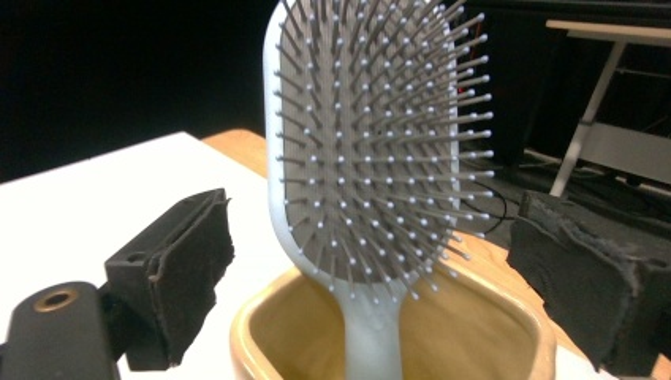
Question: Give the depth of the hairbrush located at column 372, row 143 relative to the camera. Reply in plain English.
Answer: Roughly 98 mm.

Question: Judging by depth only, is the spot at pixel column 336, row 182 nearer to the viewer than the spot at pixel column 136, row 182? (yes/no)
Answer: Yes

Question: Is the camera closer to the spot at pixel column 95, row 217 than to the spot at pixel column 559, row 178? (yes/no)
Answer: Yes

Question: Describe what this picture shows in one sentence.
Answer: A pale paddle hairbrush stands upright in a yellowish container between two dark gripper fingers, with a white surface beside it and a dark background.

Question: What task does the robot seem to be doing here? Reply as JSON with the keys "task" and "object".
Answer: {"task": "picking up an object from a container or placing it in one", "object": "hairbrush"}

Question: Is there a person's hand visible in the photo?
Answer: No, no hand is visible.

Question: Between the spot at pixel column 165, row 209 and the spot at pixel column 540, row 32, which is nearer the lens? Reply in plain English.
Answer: The spot at pixel column 165, row 209 is closer to the camera.

